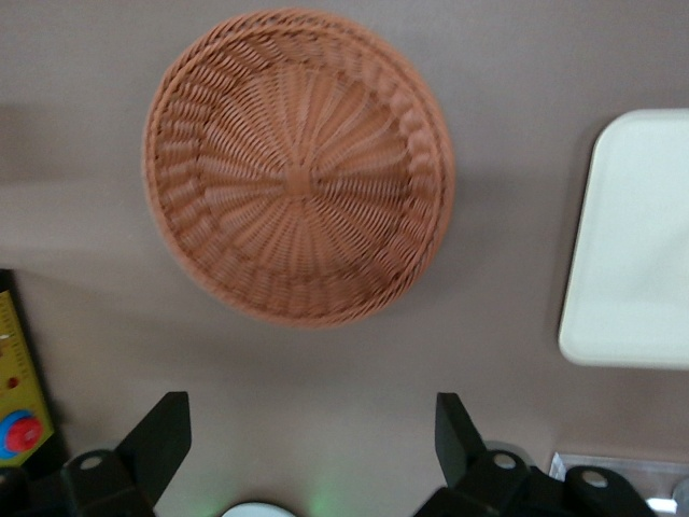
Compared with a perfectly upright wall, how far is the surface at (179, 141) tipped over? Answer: 28 degrees.
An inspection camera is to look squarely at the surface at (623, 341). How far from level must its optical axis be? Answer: 88 degrees.
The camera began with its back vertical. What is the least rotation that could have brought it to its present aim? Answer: 68 degrees.
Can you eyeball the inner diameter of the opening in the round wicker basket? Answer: 273 mm.
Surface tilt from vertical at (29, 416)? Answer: 13 degrees.
